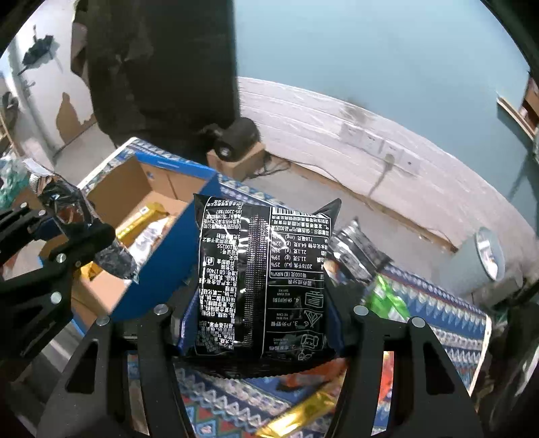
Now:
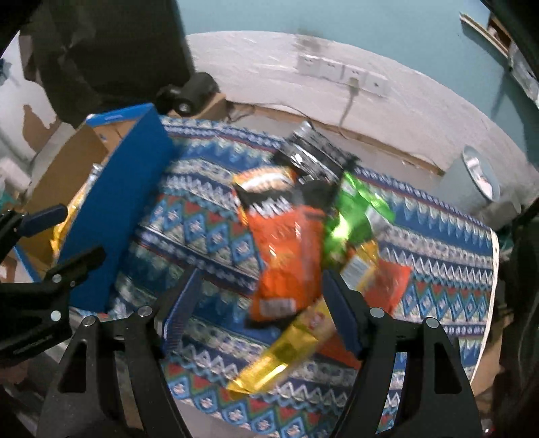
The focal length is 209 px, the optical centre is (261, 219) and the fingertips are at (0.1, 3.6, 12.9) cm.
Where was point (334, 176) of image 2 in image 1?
[368, 275]
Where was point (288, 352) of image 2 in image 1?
[311, 411]
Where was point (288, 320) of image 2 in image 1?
[313, 388]
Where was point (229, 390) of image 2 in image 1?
[256, 435]
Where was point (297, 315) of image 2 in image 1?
[321, 385]
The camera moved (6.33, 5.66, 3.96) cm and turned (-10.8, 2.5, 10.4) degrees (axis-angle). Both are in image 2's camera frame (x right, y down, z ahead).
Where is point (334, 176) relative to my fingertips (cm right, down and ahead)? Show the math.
In image 1: (368, 275)
Lens distortion: too large to triangulate
Depth ≈ 25.0 cm
Right of the camera ≈ 9.2 cm
Down from the camera ≈ -5.4 cm
Offset = (right, down, depth) − fingertips = (9.2, -5.4, 25.0) − (0.1, 3.6, 12.9) = (9.1, -9.0, 12.1) cm
Between the fingers? no
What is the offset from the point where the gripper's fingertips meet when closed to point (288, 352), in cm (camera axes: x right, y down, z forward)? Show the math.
In image 1: (311, 411)
Lens distortion: too large to triangulate
Depth ≈ 16.4 cm
Right of the camera ≈ 2.5 cm
Down from the camera ≈ 12.4 cm
Offset = (right, down, depth) − fingertips = (2.5, 12.4, 16.4) − (0.1, 3.6, 12.9) = (2.4, 8.8, 3.5) cm
Between the fingers? no
